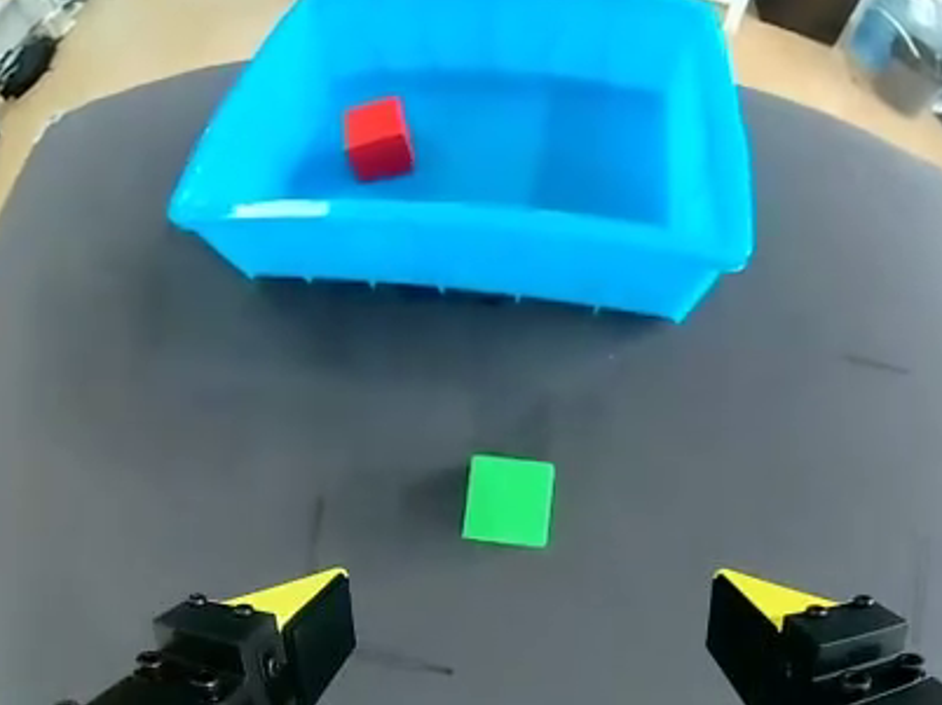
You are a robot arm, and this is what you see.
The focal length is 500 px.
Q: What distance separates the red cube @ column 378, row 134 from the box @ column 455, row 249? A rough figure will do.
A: 88 millimeters
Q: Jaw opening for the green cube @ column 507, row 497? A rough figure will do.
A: 30 millimeters
